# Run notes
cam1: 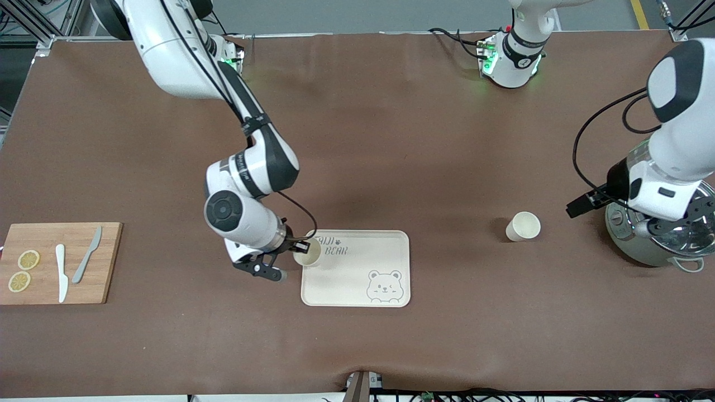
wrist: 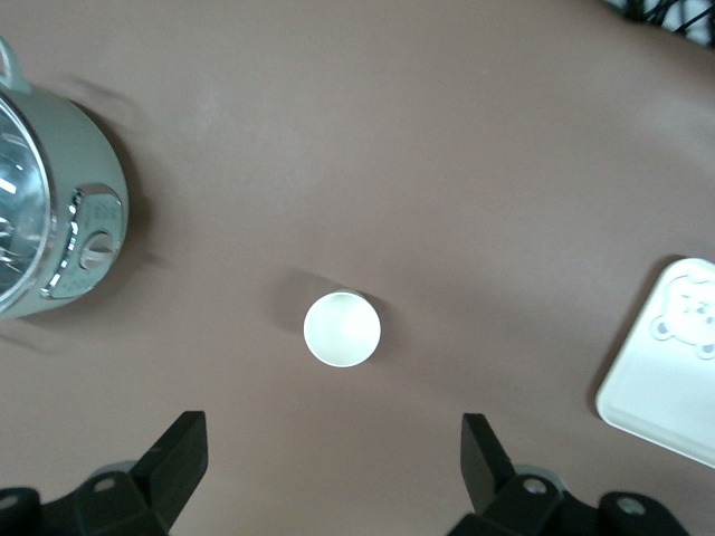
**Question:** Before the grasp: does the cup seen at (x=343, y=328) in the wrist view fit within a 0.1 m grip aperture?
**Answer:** yes

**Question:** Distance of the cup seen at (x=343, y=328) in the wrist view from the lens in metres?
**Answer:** 0.450 m

